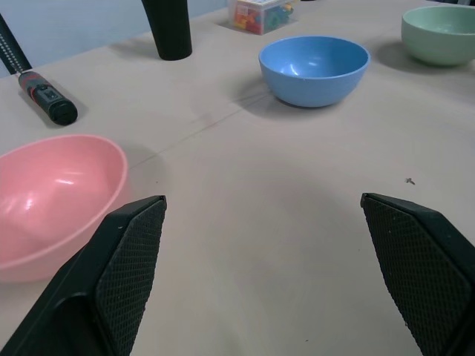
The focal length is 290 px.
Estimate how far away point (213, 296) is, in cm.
21.4
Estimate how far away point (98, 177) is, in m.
0.285
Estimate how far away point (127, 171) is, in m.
0.238
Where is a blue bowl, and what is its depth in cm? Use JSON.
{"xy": [309, 70], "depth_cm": 43.0}
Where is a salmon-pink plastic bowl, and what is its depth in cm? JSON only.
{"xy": [63, 182], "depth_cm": 29.4}
